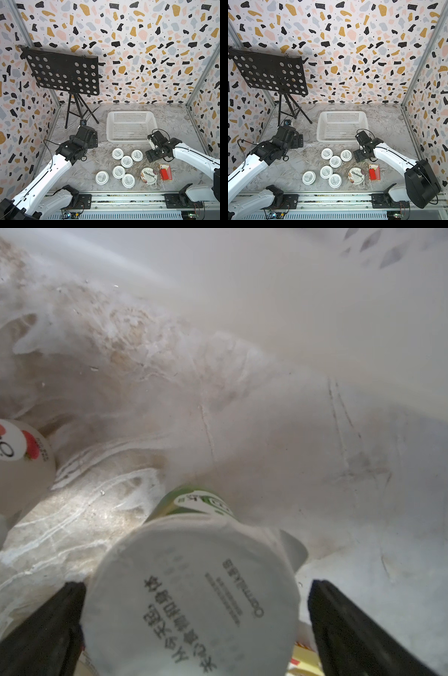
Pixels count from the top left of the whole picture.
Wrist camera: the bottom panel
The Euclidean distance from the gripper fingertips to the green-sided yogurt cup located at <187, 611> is 0.014 metres.
